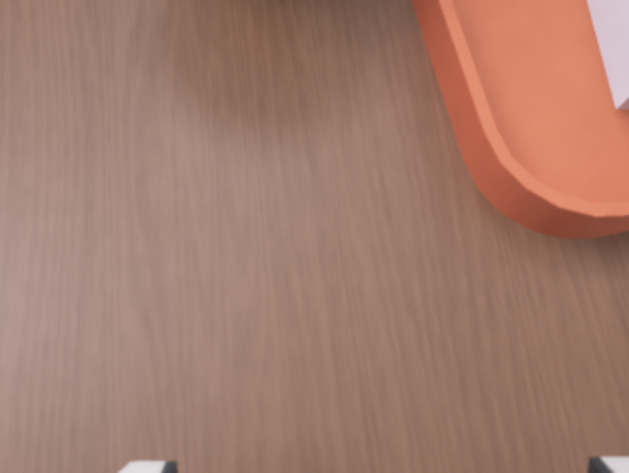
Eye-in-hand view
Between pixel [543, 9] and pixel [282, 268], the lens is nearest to pixel [282, 268].
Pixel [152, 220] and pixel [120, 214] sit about 1.0cm from each other.
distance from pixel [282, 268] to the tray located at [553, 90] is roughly 10.8cm
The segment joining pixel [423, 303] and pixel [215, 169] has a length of 7.6cm.
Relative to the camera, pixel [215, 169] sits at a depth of 18.1cm.
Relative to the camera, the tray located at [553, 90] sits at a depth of 19.3cm.
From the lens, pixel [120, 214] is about 17.4cm away.
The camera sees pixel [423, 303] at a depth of 17.0cm.
